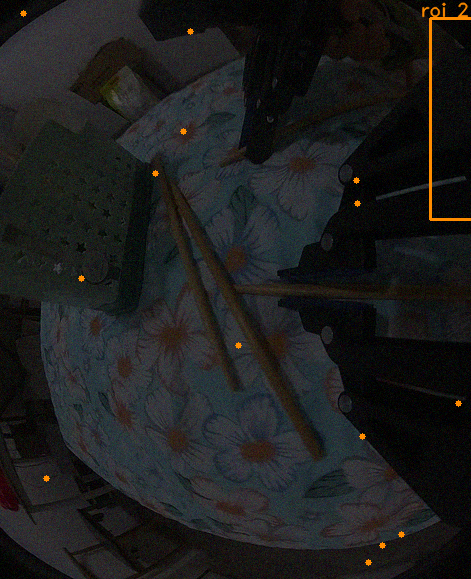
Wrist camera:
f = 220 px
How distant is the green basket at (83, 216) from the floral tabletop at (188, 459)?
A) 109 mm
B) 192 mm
B

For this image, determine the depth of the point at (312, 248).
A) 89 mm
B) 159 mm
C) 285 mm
A

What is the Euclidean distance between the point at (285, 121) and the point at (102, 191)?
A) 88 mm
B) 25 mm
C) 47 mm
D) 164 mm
D

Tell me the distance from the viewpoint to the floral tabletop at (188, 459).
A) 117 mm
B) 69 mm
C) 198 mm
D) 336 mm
A

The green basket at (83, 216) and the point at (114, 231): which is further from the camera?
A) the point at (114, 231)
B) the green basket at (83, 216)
A

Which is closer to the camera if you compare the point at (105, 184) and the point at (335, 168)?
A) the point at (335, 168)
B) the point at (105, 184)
A

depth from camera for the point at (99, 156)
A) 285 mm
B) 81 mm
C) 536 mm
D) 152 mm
D

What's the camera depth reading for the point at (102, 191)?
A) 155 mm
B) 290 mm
A

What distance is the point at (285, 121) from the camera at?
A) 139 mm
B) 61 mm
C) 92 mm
A

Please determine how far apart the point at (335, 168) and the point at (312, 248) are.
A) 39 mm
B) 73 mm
B

